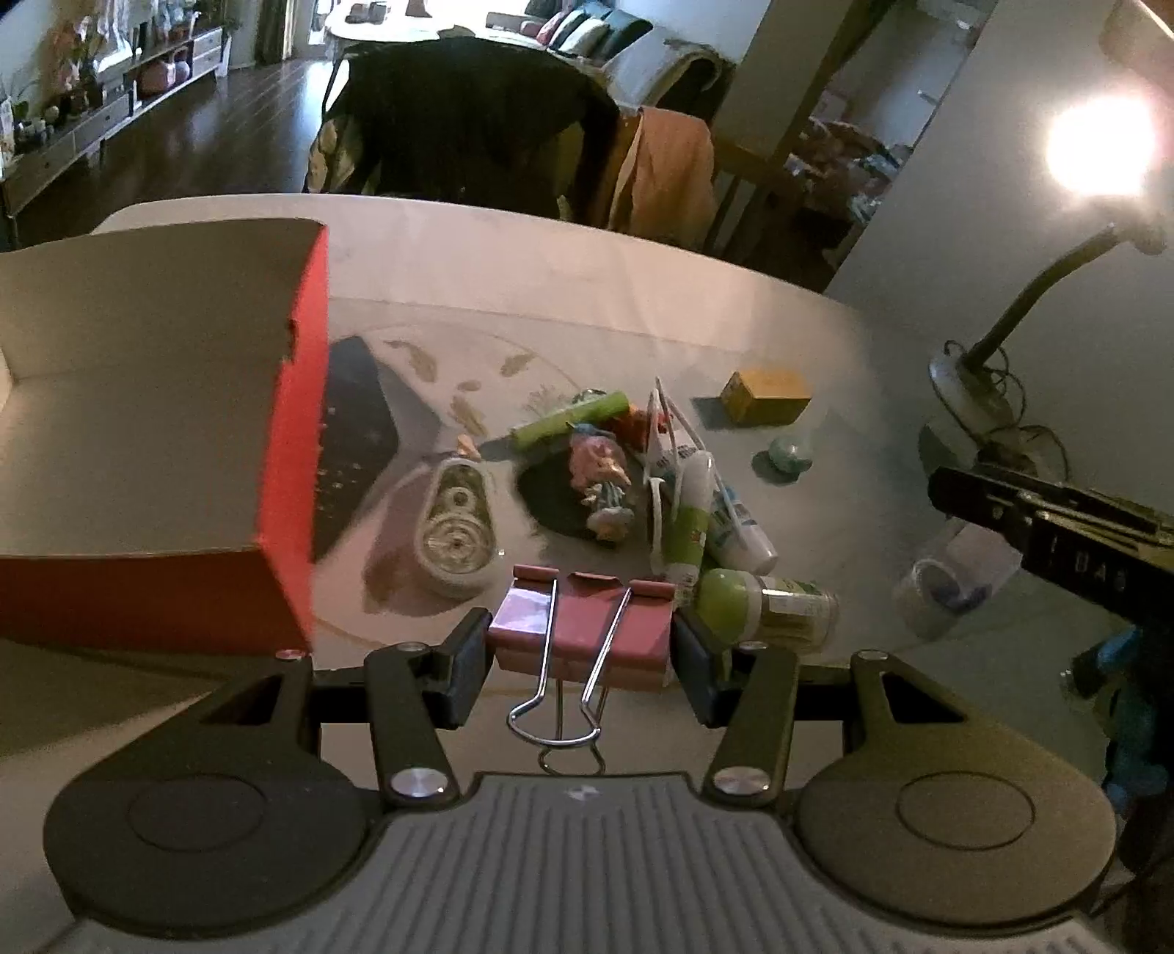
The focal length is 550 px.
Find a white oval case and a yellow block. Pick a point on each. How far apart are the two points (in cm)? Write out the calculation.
White oval case: pixel (456, 529), depth ≈ 28.1 cm
Yellow block: pixel (767, 397), depth ≈ 40.3 cm
Gap across the image ≈ 22.8 cm
Depth gap = 40.3 − 28.1 = 12.2 cm
Straight-line distance = √(gap across the image² + depth gap²) = √(22.8² + 12.2²) = 25.9 cm
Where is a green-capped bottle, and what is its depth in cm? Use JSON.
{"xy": [764, 602], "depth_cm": 27.2}
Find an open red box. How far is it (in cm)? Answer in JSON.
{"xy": [147, 441], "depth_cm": 25.7}
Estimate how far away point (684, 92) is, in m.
1.56
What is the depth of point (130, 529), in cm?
22.6
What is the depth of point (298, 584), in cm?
21.1
